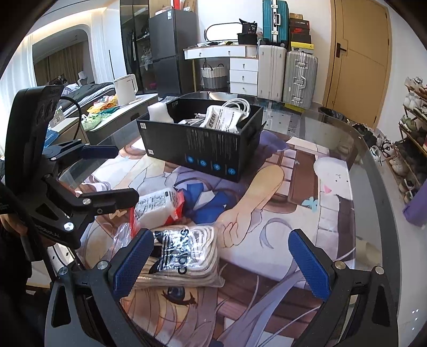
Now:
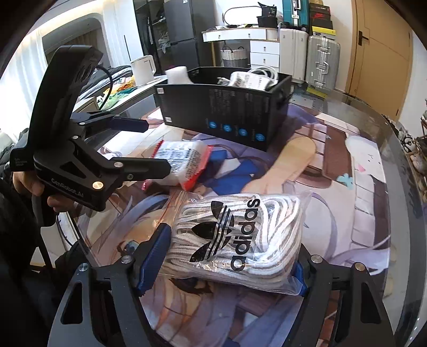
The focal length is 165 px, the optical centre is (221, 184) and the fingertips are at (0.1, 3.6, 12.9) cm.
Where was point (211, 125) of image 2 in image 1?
[189, 159]
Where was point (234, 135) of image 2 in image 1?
[209, 169]
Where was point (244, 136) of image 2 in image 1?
[218, 170]
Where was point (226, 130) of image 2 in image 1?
[202, 164]
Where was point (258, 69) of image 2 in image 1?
[232, 102]
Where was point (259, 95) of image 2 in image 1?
[229, 136]
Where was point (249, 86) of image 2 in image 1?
[223, 121]
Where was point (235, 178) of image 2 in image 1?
[211, 209]
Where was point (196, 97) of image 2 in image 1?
[175, 134]
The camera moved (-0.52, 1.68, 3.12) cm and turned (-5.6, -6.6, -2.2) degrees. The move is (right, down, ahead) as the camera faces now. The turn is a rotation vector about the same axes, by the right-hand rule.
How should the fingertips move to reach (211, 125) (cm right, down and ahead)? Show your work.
Match in image 1: (189, 159)
Lens distortion: too large to triangulate
Depth by eye ≈ 20.4 cm
Right of the camera ≈ -1.3 cm
Down from the camera ≈ -7.8 cm
Offset = (right, down, depth) - fingertips = (-1.3, -7.8, 20.4) - (0.1, 3.6, 12.9) = (-1.4, -11.4, 7.5) cm
Would closing now pinch that exact spot? no
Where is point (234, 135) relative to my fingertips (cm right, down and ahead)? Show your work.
Match in image 1: (209, 169)
Lens distortion: too large to triangulate
Depth by eye ≈ 19.7 cm
Right of the camera ≈ 1.6 cm
Down from the camera ≈ -6.2 cm
Offset = (right, down, depth) - fingertips = (1.6, -6.2, 19.7) - (0.1, 3.6, 12.9) = (1.5, -9.8, 6.8) cm
Would closing now pinch that exact spot? no
